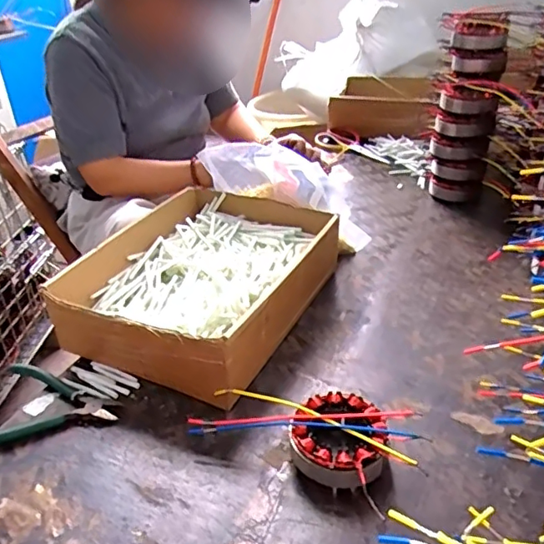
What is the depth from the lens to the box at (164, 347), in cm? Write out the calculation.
Edge pixels: (41, 291), (320, 291)
Real size across the view ~ 35.3 cm
Apparent size = 320 - 41 = 279 px
Focal length ~ 540 px
Depth = focal length * real size / apparent size = 540 * 35.3 / 279 = 68.3 cm
